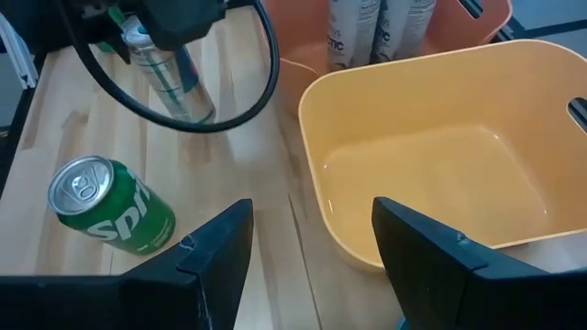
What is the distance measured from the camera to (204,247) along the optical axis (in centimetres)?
6.9

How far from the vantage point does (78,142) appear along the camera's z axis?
1.375 feet

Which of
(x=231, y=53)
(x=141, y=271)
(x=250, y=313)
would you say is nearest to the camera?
(x=141, y=271)

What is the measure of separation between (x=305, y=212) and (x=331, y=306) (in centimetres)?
10.2

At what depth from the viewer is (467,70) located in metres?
0.30

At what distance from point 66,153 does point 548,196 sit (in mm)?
599

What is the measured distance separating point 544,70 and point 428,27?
0.19 meters

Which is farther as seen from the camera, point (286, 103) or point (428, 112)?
point (286, 103)

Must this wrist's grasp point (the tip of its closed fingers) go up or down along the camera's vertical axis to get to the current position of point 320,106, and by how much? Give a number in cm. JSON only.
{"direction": "up", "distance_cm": 7.6}

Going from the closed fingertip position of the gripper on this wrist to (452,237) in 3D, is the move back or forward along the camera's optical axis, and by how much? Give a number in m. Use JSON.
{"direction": "back", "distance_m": 0.036}

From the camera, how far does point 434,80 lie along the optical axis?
0.31 metres

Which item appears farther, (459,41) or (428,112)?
(459,41)

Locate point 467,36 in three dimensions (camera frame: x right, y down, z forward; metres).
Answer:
(0.225, -0.165, 0.380)

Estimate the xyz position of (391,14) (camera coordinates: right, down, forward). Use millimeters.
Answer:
(111, -169, 333)

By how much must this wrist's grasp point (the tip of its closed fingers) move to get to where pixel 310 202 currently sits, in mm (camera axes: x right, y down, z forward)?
(11, 26, 241)

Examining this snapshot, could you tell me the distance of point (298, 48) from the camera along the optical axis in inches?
18.49

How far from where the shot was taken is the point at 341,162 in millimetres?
369

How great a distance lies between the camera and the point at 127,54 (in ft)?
0.93

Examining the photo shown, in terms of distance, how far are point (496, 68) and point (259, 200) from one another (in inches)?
11.62

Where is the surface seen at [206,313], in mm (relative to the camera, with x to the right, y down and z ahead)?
(-18, 31, 62)

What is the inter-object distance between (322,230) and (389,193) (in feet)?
0.29

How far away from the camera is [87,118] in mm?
442

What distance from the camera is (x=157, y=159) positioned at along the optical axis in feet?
1.30

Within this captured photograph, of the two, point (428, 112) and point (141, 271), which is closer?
point (141, 271)

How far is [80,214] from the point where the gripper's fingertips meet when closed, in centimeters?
21.4

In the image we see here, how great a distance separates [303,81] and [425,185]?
7.27 inches

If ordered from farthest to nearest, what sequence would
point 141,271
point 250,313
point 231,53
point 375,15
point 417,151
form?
point 231,53, point 417,151, point 375,15, point 250,313, point 141,271
